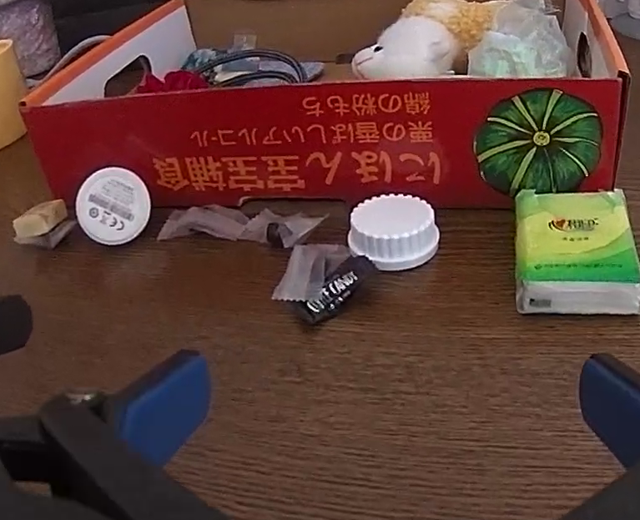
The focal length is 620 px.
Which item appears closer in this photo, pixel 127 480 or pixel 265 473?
pixel 127 480

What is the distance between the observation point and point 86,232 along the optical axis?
1.031 ft

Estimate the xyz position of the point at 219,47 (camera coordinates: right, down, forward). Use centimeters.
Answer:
(-9.0, -18.3, 51.4)

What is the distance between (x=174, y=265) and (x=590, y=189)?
205 mm

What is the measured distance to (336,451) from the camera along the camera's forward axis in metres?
0.20

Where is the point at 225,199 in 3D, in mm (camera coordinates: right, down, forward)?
(-51, -32, 333)

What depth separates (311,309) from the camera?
0.25 metres

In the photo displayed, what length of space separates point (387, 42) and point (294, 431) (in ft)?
0.89

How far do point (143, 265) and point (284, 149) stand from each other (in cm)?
9.2

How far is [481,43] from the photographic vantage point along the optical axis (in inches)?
14.04

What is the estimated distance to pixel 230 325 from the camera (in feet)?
0.86

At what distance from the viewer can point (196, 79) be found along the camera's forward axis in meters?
0.37

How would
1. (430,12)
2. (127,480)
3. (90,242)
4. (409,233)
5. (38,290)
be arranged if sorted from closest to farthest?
1. (127,480)
2. (409,233)
3. (38,290)
4. (90,242)
5. (430,12)

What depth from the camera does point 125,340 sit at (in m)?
0.26

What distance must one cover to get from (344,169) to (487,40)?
0.431 ft

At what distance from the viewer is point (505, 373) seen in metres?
0.21

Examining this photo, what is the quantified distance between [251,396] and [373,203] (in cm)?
10.9

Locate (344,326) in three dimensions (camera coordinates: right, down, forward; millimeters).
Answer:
(10, 27, 250)

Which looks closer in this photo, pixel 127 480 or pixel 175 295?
pixel 127 480

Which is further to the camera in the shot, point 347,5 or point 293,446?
point 347,5

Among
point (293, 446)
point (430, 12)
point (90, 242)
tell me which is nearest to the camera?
point (293, 446)

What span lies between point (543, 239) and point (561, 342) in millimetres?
44

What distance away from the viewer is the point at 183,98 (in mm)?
295
